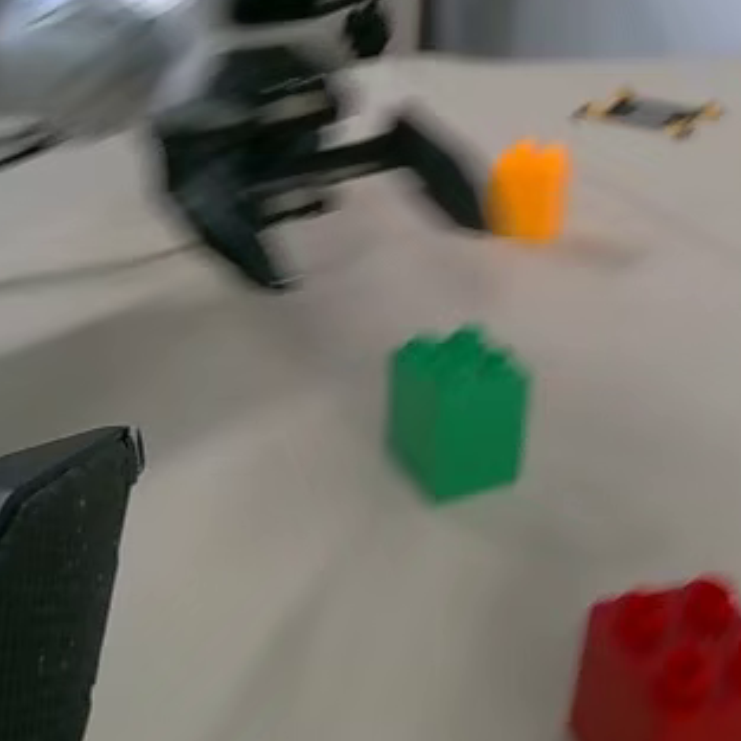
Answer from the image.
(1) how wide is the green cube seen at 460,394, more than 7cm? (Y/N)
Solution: N
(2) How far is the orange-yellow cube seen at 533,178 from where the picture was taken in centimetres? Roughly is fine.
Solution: 44cm
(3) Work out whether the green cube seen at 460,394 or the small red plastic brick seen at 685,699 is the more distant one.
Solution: The green cube
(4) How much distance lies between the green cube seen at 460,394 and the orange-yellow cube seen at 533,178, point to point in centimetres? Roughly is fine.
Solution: 21cm
